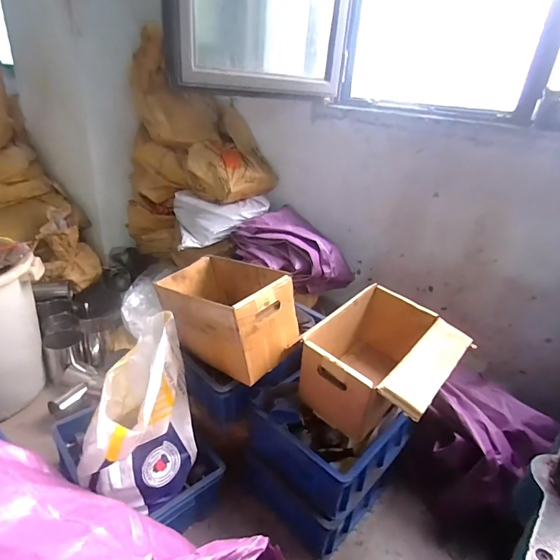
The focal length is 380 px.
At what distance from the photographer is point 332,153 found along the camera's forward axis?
4.647 feet

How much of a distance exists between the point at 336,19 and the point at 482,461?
134.0cm

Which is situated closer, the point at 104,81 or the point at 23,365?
the point at 23,365

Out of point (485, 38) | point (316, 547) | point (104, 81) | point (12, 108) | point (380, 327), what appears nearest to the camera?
point (316, 547)

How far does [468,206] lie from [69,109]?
1595mm

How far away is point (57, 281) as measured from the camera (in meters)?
1.525

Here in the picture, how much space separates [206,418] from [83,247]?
1056mm

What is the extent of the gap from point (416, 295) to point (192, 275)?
2.567 feet

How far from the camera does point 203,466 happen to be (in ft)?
3.107

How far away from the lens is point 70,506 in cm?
59.7

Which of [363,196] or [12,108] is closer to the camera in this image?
[363,196]

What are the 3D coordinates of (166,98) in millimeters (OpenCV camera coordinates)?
(-450, -720, 1523)

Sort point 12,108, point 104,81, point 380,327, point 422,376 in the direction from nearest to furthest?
point 422,376
point 380,327
point 104,81
point 12,108

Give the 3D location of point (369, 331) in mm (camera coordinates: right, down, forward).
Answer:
(251, 145, 1070)

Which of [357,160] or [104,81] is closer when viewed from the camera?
[357,160]

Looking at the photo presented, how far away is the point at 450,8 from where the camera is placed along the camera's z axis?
1273 mm

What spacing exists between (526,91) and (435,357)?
78.3cm

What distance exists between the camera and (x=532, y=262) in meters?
1.056

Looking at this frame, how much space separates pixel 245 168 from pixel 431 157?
65.7 cm

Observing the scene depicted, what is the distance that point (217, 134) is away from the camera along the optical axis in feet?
5.243

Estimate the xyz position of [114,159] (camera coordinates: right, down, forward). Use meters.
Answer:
(-0.714, -0.520, 1.653)

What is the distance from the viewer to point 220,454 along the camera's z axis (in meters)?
0.968

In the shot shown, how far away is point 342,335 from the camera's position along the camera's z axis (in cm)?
100.3
